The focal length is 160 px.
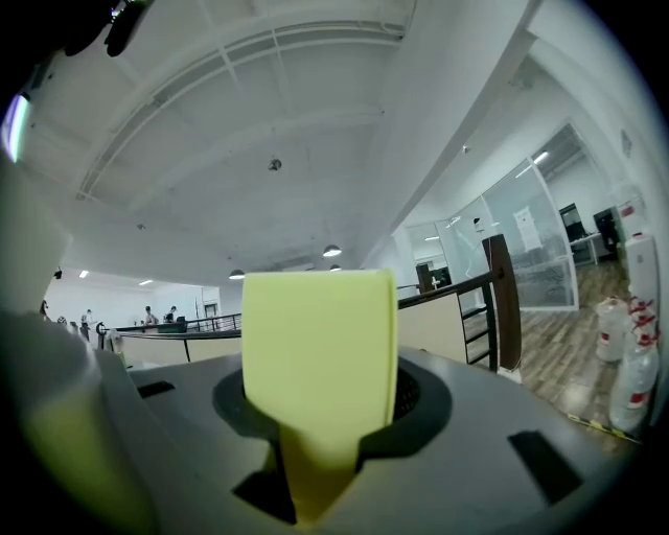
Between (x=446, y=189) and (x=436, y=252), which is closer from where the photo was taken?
(x=446, y=189)

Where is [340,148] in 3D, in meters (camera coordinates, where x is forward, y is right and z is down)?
(2.422, 0.075, -2.055)

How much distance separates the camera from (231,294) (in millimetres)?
5871

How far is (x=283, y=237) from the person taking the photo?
540.0 centimetres

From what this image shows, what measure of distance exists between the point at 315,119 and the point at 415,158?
1.519 m

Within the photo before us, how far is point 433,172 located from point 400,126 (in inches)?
31.06

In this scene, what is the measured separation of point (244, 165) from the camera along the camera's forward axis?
7.368ft

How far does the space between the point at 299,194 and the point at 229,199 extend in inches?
62.24

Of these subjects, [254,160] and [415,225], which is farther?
[415,225]

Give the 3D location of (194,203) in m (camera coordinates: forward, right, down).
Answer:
(2.599, -3.047, -1.333)

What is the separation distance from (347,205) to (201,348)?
4341 mm

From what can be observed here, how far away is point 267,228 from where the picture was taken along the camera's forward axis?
4.508 metres

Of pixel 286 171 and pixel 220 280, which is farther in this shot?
pixel 220 280

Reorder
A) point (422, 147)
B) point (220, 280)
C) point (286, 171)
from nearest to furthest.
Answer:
1. point (422, 147)
2. point (286, 171)
3. point (220, 280)

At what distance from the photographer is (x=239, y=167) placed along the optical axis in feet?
7.405

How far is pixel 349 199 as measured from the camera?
404.5 cm

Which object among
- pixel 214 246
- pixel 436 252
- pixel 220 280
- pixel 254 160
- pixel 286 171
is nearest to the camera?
pixel 254 160

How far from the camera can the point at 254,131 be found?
170.5cm

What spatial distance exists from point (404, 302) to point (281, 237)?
203.23 inches

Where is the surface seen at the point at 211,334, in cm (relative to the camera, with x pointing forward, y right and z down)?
(77.4, -76.5, 43.2)

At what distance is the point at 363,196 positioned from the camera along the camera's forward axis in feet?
13.192

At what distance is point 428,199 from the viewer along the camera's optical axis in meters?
3.554

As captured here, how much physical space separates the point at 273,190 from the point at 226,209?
4.226 feet
